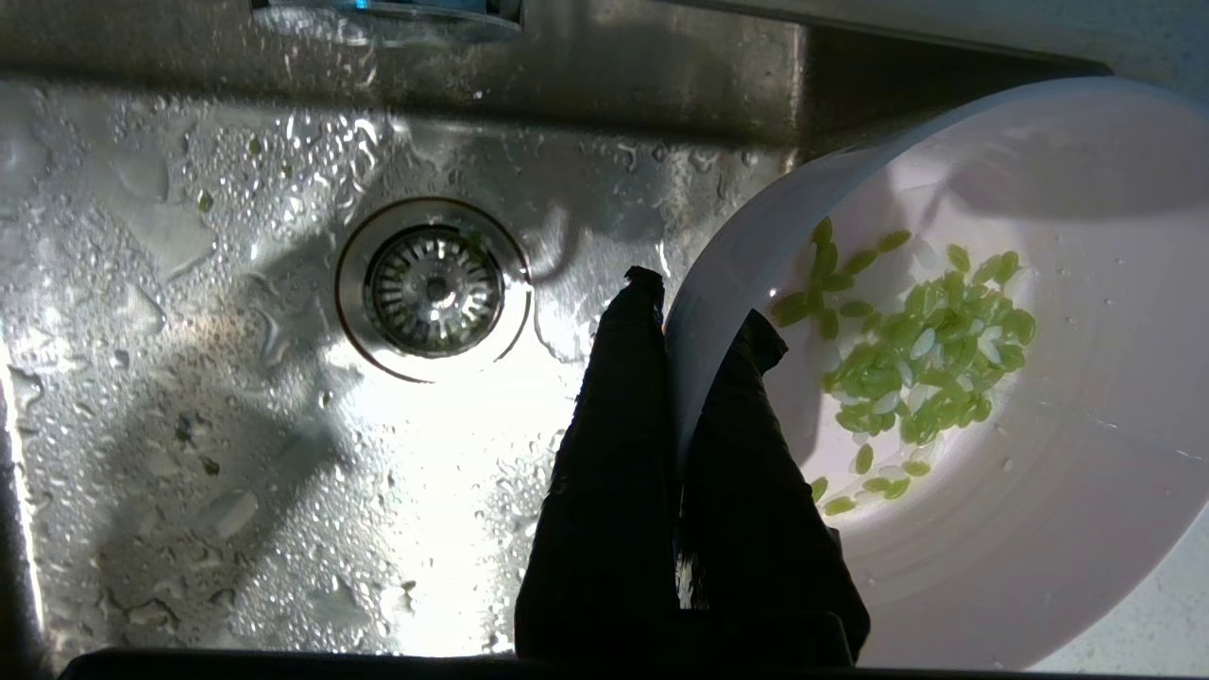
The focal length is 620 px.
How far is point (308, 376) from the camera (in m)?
0.381
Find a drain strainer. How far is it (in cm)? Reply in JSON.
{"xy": [430, 275], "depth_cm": 38.2}
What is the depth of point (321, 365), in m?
0.381
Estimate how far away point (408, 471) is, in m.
0.407
